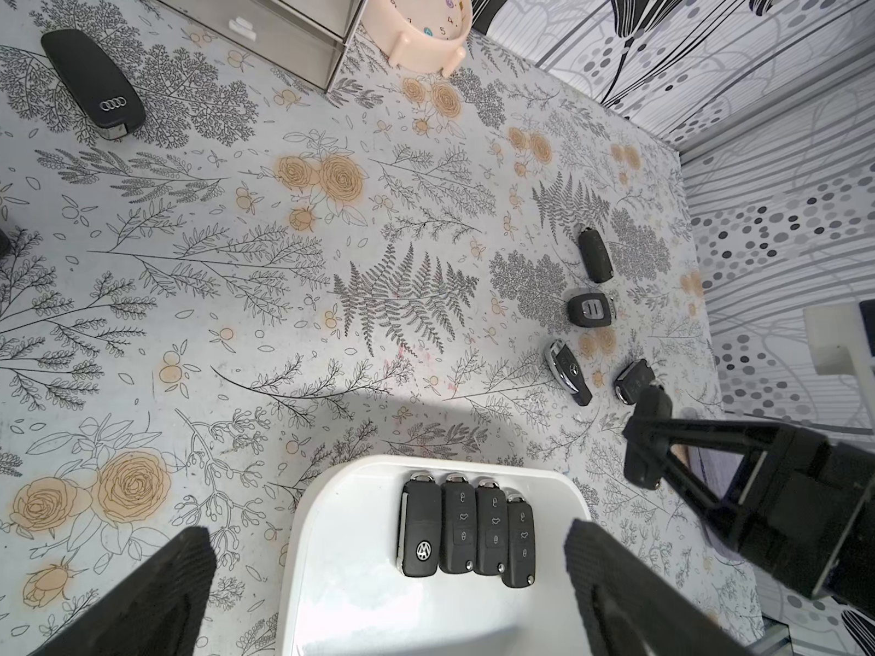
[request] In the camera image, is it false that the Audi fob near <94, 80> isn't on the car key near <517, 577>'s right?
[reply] no
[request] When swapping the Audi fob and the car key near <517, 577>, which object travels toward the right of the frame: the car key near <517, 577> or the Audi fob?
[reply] the Audi fob
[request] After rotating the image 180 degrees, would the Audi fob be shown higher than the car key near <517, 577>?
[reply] no
